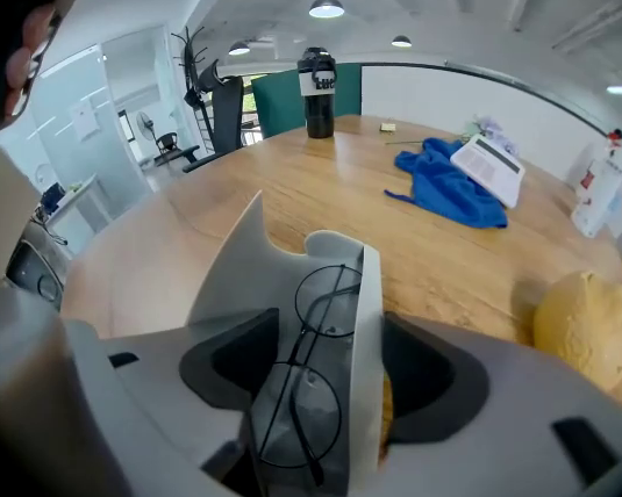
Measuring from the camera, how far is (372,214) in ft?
0.606

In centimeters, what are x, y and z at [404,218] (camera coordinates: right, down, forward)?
(10.3, -3.1, 17.4)

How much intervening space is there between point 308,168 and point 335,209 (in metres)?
0.125

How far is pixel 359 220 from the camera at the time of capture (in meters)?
0.181

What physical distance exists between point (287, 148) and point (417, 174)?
29.0 centimetres

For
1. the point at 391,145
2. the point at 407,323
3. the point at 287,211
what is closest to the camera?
the point at 407,323

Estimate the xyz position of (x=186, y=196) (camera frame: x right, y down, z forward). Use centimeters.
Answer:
(-22.0, -8.4, 26.6)

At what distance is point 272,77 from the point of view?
2.165 ft

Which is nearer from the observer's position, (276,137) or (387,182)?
(387,182)

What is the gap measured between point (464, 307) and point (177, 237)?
30.8 centimetres

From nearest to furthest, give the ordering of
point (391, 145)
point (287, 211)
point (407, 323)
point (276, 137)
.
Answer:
point (407, 323)
point (287, 211)
point (391, 145)
point (276, 137)

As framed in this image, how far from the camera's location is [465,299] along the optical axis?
10.8 cm

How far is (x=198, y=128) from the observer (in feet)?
7.002

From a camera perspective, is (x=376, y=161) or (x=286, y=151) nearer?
(x=376, y=161)

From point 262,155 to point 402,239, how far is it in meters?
0.343

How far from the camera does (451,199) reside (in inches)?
6.92

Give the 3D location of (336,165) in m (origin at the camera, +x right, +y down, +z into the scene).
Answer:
(0.043, -0.144, 0.276)

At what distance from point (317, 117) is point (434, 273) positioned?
1.358 feet

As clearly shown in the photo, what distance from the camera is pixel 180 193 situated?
0.917 feet

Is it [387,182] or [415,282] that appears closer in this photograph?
[415,282]

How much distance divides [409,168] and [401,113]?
486 mm

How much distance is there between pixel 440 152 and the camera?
22.8 cm

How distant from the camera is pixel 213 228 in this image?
200 millimetres
